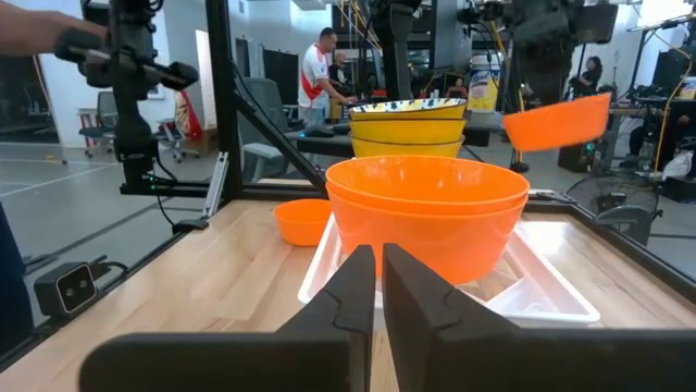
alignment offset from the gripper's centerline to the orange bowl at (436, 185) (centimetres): 5.7 to the right, then 2.8 down
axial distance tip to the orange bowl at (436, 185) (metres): 0.154
